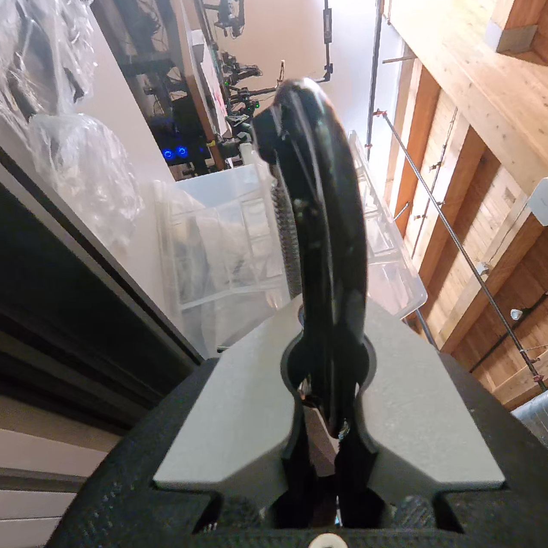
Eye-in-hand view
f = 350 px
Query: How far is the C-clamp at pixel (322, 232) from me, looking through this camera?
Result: About 9.1 centimetres.
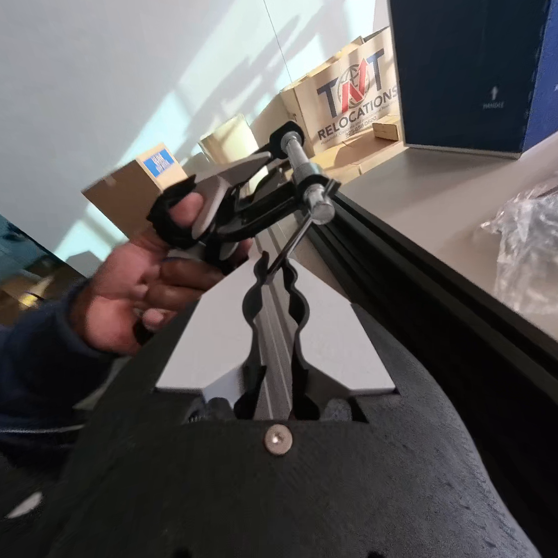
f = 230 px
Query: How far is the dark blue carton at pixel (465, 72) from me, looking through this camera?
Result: About 31.9 centimetres.
